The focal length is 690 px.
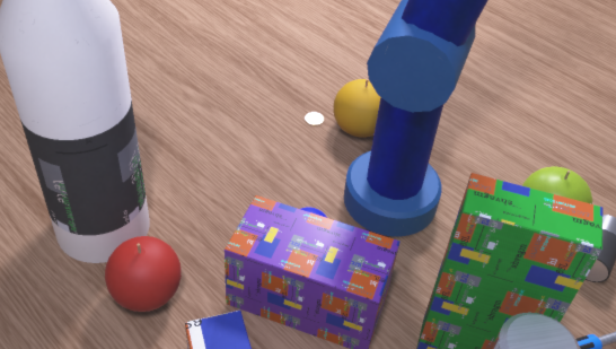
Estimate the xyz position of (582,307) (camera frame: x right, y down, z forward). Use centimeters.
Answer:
(25.0, 12.1, 63.5)

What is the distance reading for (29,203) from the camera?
0.678 m

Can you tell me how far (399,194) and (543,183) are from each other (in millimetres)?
137

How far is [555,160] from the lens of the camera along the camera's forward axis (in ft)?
2.524

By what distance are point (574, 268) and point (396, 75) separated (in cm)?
19.8

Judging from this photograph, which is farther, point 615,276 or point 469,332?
point 615,276

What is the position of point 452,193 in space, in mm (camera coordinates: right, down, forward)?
(152, 20, 724)

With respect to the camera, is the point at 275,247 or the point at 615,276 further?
the point at 615,276

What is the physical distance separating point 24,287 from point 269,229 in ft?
0.753

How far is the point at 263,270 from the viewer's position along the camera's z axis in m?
0.556

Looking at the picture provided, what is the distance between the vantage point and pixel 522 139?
0.791 m

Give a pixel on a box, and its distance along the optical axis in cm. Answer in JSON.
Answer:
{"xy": [506, 267], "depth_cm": 48.1}

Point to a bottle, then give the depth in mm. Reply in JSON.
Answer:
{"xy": [71, 93], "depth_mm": 493}

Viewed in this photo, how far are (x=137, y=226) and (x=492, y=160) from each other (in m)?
0.388

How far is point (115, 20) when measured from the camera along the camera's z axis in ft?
1.635

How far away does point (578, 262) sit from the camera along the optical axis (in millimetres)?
456

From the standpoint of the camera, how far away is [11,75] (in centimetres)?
49.2

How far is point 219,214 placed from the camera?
26.95 inches
